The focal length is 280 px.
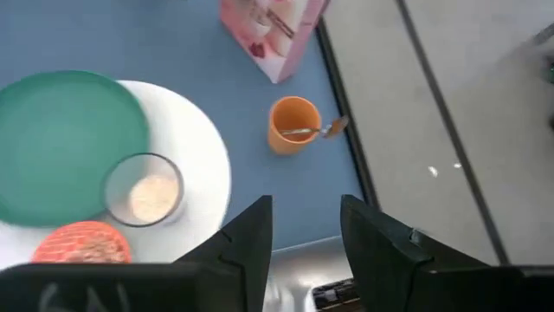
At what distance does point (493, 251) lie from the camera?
1.475 metres

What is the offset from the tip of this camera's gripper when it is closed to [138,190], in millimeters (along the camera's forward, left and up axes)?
(245, 189, -25)

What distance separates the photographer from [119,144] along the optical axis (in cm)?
45.4

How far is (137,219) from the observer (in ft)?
1.119

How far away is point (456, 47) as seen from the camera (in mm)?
1925

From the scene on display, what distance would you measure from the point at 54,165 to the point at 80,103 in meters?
0.108

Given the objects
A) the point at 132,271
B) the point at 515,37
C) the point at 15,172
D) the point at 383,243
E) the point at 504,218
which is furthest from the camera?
the point at 515,37

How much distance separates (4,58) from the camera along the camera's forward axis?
472 millimetres

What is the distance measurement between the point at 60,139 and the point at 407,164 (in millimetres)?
1525

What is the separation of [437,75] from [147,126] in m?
1.893

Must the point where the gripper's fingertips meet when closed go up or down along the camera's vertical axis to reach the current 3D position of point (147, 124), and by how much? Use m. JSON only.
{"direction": "up", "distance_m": 0.071}

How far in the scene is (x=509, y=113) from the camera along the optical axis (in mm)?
1819

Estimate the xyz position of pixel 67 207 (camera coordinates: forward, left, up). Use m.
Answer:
(0.417, 0.319, -0.077)

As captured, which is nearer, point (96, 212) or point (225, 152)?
point (96, 212)

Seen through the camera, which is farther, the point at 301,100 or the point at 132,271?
the point at 301,100

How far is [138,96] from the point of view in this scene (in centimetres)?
49.8

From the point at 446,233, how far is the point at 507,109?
3.369 feet

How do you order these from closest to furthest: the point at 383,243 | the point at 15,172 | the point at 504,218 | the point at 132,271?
the point at 132,271 < the point at 383,243 < the point at 15,172 < the point at 504,218

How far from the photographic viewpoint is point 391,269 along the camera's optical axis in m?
0.066

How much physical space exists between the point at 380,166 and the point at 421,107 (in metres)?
0.515

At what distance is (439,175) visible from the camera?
155.6 centimetres

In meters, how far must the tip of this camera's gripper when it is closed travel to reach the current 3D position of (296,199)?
0.394

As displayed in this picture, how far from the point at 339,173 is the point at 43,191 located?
486 mm

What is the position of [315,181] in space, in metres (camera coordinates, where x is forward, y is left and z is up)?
(0.516, -0.068, -0.046)

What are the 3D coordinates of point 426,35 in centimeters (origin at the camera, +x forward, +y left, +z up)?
(189.8, -101.3, 82.7)

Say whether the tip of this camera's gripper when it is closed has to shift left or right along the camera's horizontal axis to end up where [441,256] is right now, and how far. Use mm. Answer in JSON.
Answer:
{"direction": "right", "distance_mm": 24}

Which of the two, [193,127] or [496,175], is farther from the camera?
[496,175]
